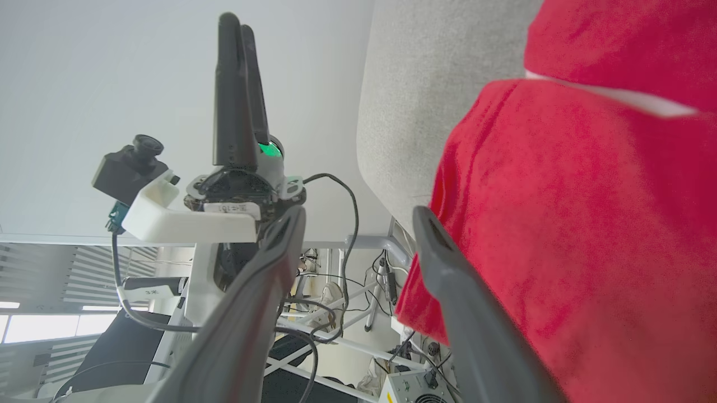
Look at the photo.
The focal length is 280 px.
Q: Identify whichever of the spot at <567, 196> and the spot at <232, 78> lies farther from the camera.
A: spot at <232, 78>
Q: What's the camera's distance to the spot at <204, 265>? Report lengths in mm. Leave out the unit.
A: 189
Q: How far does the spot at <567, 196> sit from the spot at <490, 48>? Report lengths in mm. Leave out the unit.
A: 98
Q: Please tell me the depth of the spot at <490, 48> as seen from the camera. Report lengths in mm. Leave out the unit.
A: 156
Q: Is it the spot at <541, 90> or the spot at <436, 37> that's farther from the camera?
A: spot at <436, 37>
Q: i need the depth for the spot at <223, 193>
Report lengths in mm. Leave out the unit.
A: 169
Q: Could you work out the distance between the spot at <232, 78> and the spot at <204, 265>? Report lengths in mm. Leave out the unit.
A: 125
